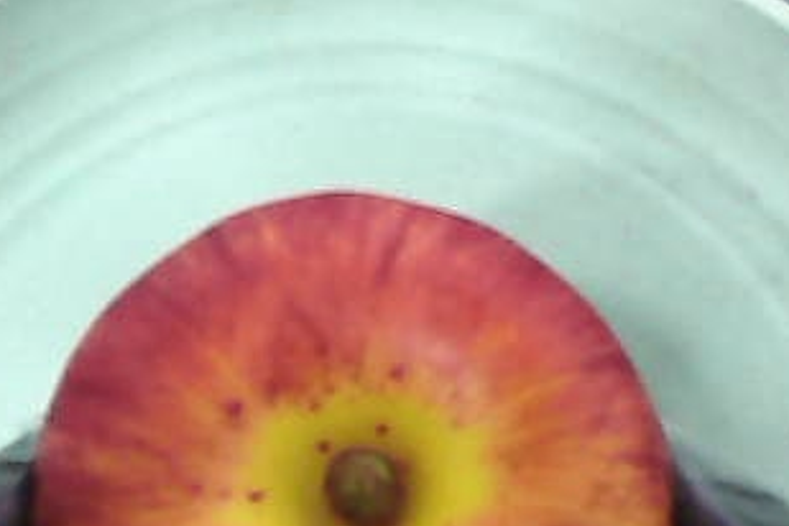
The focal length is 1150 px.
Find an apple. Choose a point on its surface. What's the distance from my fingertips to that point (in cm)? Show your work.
Where the fingertips would meet: at (354, 458), depth ≈ 13.4 cm
Apple: at (353, 468), depth ≈ 10.8 cm
Forward = object depth − fingertip depth = 10.8 − 13.4 = -2.6 cm
Right of the fingertips ≈ 0.0 cm
Down from the fingertips ≈ -0.4 cm
Distance = √(forward² + right² + down²) = √((-2.6)² + 0.0² + (-0.4)²) = 2.6 cm
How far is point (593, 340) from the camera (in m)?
0.12
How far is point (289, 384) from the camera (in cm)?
11.1
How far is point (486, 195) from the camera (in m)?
0.19
